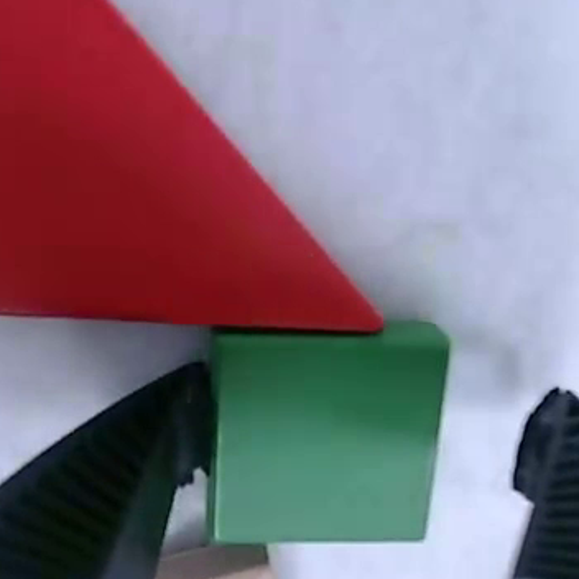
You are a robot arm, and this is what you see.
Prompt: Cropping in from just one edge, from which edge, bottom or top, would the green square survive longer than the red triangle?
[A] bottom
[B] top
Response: B

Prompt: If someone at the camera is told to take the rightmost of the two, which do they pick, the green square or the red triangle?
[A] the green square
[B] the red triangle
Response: A

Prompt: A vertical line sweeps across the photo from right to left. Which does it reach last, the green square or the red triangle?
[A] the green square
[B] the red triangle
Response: B

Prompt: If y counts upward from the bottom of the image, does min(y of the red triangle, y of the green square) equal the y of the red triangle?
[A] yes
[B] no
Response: B

